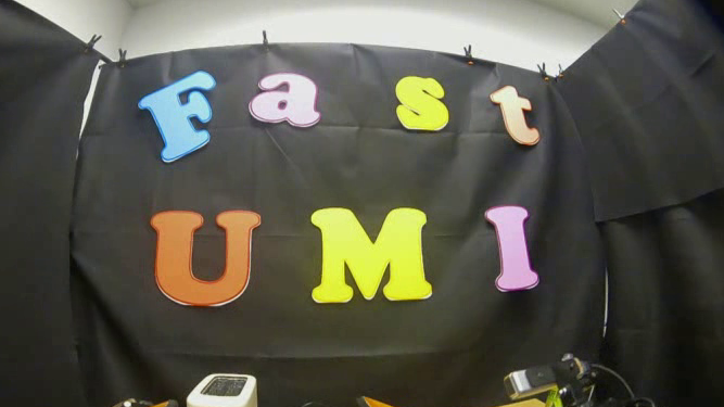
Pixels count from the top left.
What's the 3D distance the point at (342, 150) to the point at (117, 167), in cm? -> My estimate is 71.7 cm.
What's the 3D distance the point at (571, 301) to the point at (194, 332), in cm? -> My estimate is 121.3 cm.
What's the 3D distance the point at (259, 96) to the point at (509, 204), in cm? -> My estimate is 91.5 cm.
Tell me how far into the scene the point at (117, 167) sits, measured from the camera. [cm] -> I'd estimate 89.0 cm.
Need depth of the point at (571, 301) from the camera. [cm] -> Close to 100.5 cm.
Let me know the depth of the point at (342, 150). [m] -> 1.078 m or so.
